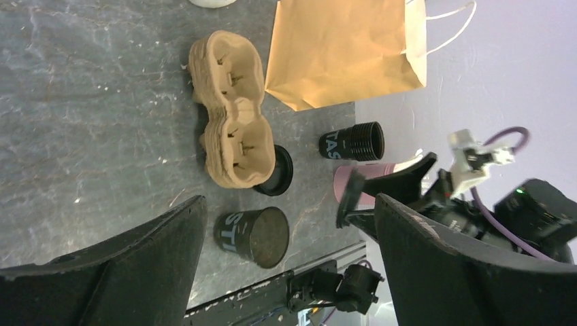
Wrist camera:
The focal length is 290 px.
What margin of depth does point [354, 239] have over point [217, 32]? ~485 millimeters.
Compute the depth of point [446, 138] in camera coordinates. ~803 millimeters.
In three-dimensional space, how far apart are point [446, 138] and point [217, 32]? ~675 millimeters.
Which of point [194, 170] or point [316, 94] is the shorter distance from the camera? Point [194, 170].
depth of point [516, 39] ~720 millimeters.
What is the depth value of point [431, 121]? ~827 millimeters.
